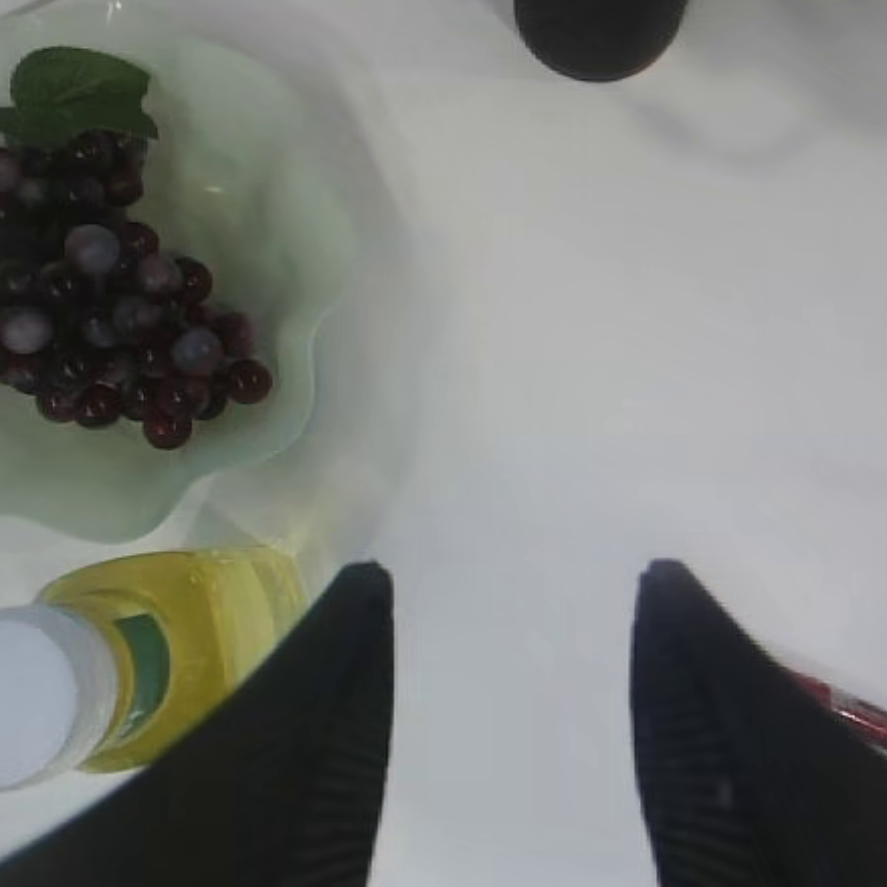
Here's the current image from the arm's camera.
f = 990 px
[INFO] the grape at pixel [23, 332] distance along gripper axis: 24.5 centimeters
[INFO] fingertips → the pen holder at pixel [599, 9]: 34.1 centimeters
[INFO] gripper advance needed to reach the bottle at pixel [85, 679]: 8.7 centimeters
[INFO] the bottle at pixel [85, 679] height off gripper centerline, wrist view: 7.6 centimeters down
[INFO] the grape at pixel [23, 332] left-right offset from the fingertips: 17.6 centimeters left
[INFO] the bottle at pixel [85, 679] left/right of gripper: Left
